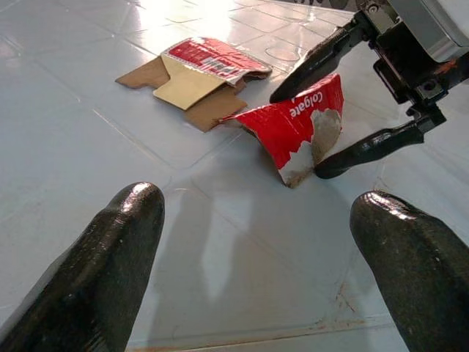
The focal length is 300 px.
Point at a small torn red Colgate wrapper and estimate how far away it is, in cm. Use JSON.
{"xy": [297, 128], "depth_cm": 21.4}
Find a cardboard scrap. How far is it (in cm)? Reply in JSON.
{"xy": [198, 75], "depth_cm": 26.4}
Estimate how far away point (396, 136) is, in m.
0.184
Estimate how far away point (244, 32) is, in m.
0.443
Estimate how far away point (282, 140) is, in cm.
20.5
